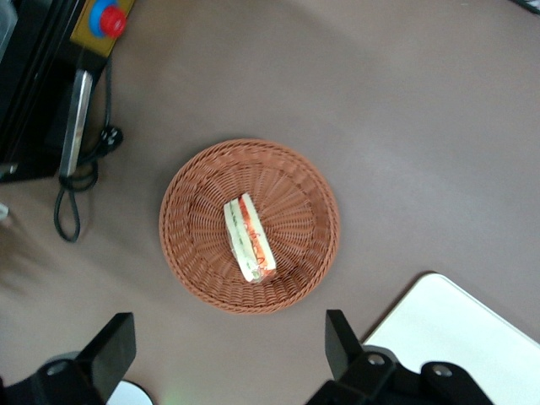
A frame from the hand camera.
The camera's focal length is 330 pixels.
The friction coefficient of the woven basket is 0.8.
Compute the norm of the vector from the point at 341,265 to the basket at 181,254. -> Roughly 28.3 centimetres.
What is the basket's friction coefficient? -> The basket's friction coefficient is 0.8.
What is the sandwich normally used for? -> Eating as a meal or snack.
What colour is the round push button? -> The push button is red.
please estimate depth for the point at 98,170 -> Looks like 57.7 centimetres.
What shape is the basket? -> The basket is round.
